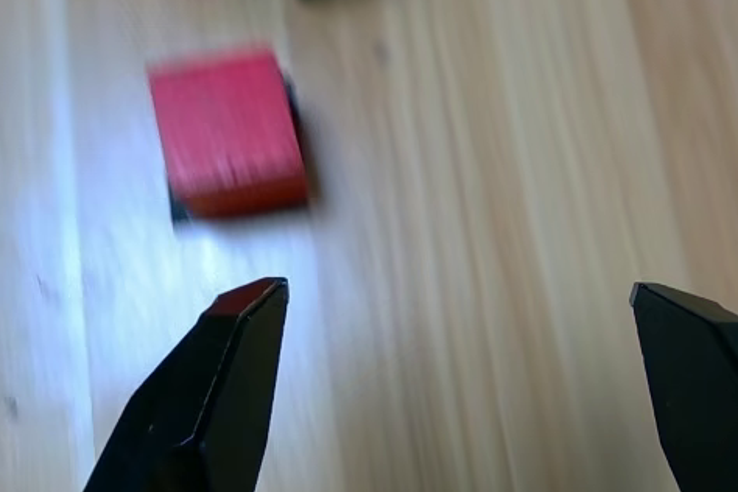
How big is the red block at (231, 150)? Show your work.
Physical span ≈ 5.0 cm
Edge pixels: (214, 59), (244, 213)
Apparent span = √((244 - 214)² + (213 - 59)²) = 157 px
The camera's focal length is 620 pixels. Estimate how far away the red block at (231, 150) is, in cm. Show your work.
Depth = focal length · physical span / apparent span = 620 · 5.0 / 157 = 19.7 cm
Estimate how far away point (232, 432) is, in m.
0.092
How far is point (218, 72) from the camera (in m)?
0.188
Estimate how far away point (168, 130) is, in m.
0.183
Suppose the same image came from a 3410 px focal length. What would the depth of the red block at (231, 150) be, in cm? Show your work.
Depth = focal length · physical span / apparent span = 3410 · 5.0 / 157 = 108.6 cm
